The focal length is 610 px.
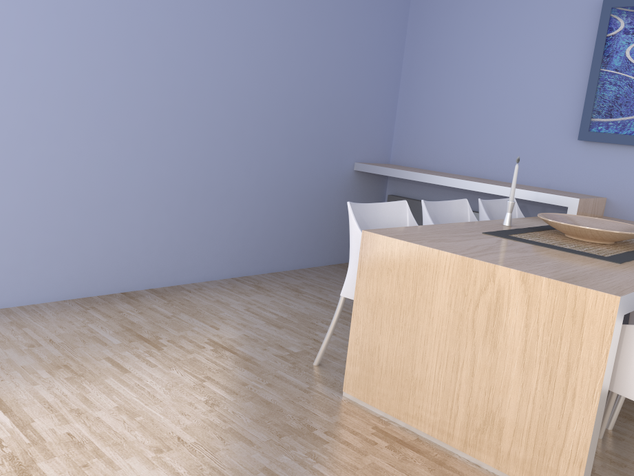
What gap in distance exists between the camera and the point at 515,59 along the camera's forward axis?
4412 mm

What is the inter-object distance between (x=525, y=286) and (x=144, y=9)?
2.60 m

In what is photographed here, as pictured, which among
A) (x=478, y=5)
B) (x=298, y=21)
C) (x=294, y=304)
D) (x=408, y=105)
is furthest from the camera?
(x=408, y=105)

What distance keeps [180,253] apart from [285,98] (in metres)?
1.31

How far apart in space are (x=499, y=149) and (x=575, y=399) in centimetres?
294

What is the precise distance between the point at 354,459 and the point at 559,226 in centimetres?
143

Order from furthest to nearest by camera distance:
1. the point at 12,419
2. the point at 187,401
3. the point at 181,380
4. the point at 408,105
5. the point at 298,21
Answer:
1. the point at 408,105
2. the point at 298,21
3. the point at 181,380
4. the point at 187,401
5. the point at 12,419

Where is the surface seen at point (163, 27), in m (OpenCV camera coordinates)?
(-0.88, -1.21, 3.52)

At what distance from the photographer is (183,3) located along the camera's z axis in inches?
141

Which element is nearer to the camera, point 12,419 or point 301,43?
point 12,419

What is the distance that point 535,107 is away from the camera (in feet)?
14.2

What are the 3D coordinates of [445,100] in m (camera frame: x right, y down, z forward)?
(1.02, -1.09, 4.84)

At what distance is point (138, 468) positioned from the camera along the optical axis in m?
1.92

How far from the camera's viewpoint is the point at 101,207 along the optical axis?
3471mm

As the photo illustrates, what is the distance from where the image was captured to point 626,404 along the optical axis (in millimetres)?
2817

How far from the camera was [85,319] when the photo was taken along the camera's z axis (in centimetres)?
316

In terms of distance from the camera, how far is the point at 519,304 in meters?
2.00

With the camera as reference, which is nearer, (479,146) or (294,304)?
(294,304)

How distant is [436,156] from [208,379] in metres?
3.00

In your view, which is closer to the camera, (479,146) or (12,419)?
(12,419)

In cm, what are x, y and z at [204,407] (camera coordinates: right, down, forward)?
(-44, 65, 236)

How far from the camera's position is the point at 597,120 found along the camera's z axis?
397 centimetres

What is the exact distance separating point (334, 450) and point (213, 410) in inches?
19.9
